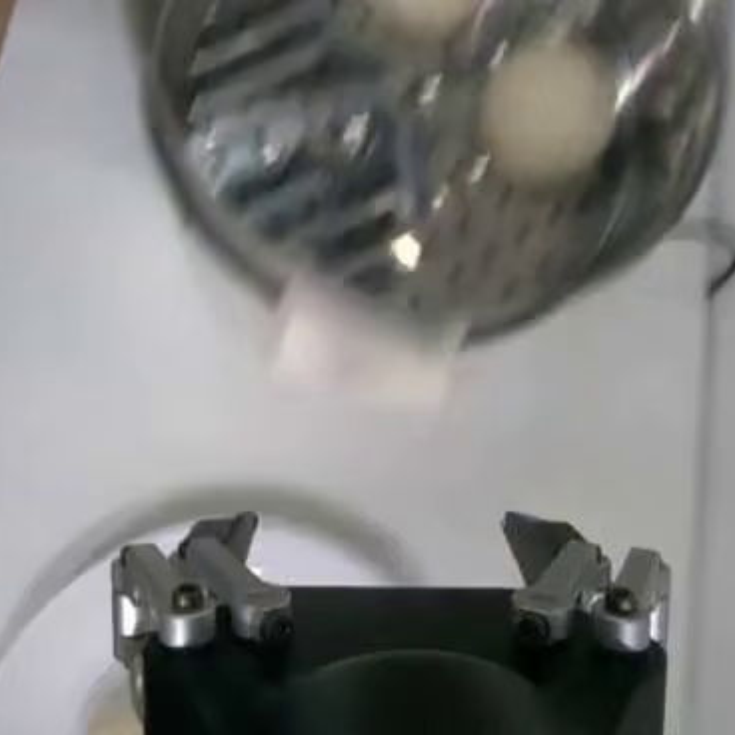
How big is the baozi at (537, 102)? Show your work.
Actual size ≈ 7.1 cm
Edges: (502, 67), (594, 159)
Apparent size = √((594 − 502)² + (159 − 67)²) = 130 px
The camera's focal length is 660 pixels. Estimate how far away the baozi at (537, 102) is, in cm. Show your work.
Depth = focal length × actual size / apparent size = 660 × 7.1 / 130 = 36.0 cm
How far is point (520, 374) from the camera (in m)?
0.524
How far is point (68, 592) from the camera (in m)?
0.410
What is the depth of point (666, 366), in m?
0.549
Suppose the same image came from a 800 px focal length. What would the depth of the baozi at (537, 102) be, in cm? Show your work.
Depth = focal length × actual size / apparent size = 800 × 7.1 / 130 = 43.7 cm
